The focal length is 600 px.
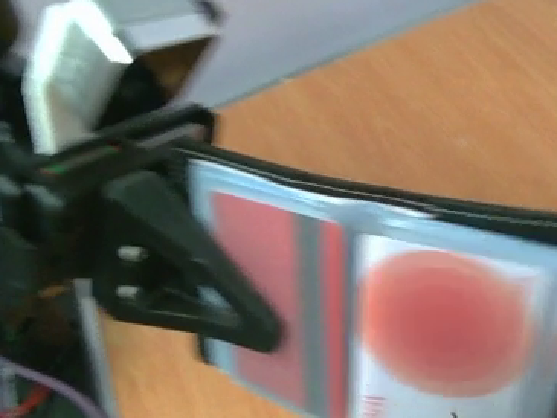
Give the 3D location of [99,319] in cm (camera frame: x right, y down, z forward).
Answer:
(-16.5, 10.4, 56.3)

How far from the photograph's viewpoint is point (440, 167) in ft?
1.92

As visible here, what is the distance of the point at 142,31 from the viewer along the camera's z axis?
0.18 m

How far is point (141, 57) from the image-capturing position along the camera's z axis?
18.9 centimetres

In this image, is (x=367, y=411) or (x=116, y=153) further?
(x=116, y=153)

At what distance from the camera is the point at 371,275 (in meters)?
0.18

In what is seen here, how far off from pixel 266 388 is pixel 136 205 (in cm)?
8.7

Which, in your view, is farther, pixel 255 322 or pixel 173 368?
pixel 173 368

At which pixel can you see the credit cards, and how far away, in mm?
(444, 313), 172 mm

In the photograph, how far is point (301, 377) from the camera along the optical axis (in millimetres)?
218

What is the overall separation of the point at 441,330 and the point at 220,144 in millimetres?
531

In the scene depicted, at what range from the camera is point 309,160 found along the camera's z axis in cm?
63.3

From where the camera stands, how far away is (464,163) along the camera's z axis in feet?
1.91

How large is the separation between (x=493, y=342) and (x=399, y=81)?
0.55 metres

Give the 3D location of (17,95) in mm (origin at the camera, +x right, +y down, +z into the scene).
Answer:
(-110, -47, 263)

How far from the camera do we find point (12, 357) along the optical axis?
0.49 meters

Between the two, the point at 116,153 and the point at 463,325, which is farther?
the point at 116,153

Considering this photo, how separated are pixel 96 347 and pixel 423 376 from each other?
417 millimetres
